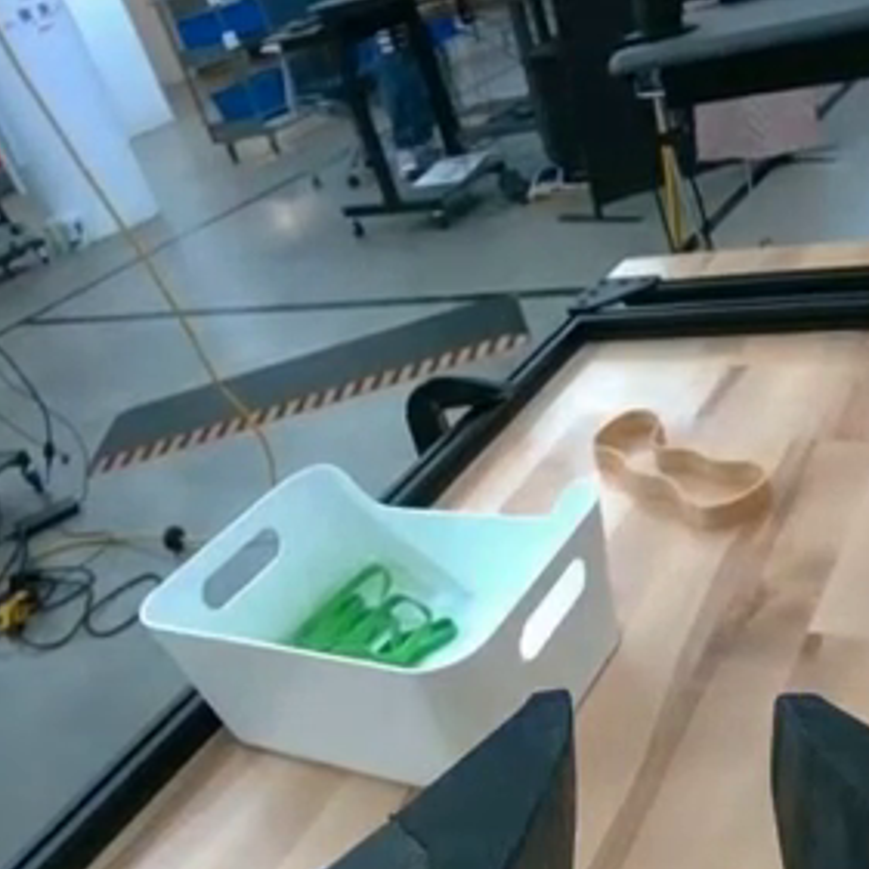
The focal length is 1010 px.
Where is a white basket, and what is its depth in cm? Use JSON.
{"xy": [530, 592], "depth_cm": 40.7}
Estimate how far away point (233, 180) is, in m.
5.76
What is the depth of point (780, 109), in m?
3.51
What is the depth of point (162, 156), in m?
5.80
